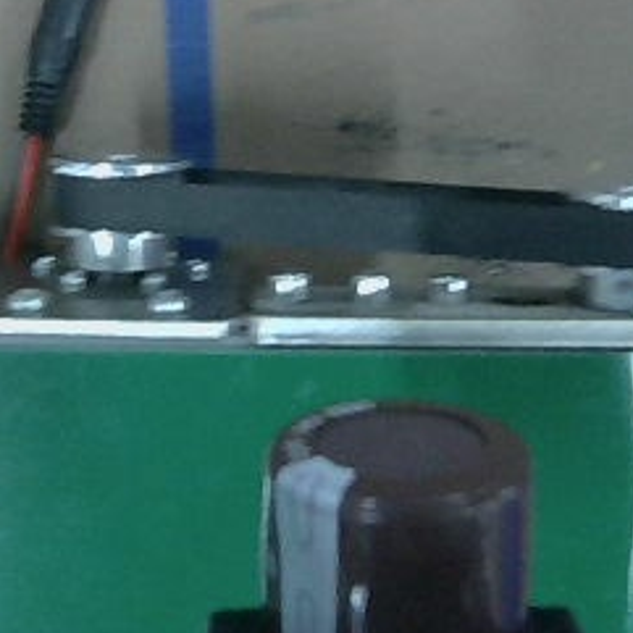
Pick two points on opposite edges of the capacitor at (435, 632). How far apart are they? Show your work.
Actual span ~ 2.6 cm
Edge pixels: (279, 632), (523, 632)
Span in the image = 523 - 279 = 244 px
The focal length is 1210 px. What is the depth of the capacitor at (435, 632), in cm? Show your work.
Depth = focal length * actual span / span in the image = 1210 * 2.6 / 244 = 12.9 cm
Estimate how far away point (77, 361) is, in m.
0.19
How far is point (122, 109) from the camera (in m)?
0.25
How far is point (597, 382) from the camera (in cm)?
19.4
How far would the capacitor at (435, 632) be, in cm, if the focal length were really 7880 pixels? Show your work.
Depth = focal length * actual span / span in the image = 7880 * 2.6 / 244 = 84.0 cm
